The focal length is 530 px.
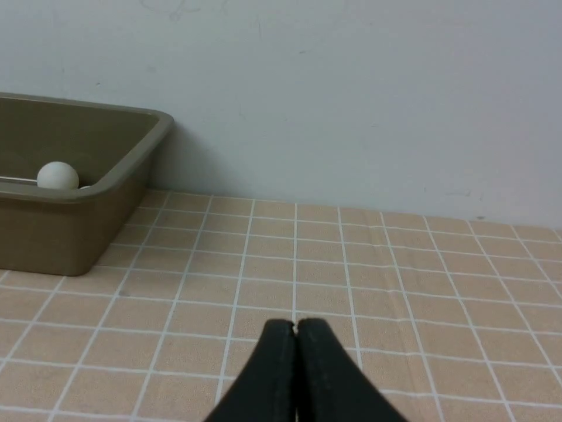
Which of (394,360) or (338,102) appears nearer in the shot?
(394,360)

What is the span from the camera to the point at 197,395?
335 mm

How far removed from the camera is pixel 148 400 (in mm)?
328

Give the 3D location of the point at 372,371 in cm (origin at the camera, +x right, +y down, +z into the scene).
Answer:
(6.3, 11.0, 36.5)

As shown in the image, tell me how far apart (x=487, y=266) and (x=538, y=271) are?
1.85 inches

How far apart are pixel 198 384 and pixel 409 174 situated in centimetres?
34.1

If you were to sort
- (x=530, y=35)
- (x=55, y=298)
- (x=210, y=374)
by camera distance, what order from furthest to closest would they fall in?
(x=530, y=35)
(x=55, y=298)
(x=210, y=374)

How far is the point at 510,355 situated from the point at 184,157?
377mm

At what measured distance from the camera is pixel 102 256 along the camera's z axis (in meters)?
0.47

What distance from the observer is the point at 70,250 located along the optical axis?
16.35 inches

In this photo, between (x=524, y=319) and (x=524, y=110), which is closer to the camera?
(x=524, y=319)

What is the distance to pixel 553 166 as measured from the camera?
0.56 m

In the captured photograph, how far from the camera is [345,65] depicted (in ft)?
1.72

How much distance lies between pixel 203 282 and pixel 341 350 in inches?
14.22

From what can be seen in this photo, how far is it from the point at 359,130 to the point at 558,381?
29.8cm

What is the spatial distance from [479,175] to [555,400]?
0.28 metres

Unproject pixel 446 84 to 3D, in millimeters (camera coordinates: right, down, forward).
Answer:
(163, -125, 527)

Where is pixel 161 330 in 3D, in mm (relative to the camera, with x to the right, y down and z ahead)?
(-88, 88, 389)

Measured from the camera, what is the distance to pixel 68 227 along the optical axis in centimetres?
39.8

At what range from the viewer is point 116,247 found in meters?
0.49

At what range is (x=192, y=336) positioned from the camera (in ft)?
1.26

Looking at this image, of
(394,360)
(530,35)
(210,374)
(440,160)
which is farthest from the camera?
(440,160)

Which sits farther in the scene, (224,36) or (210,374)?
(224,36)
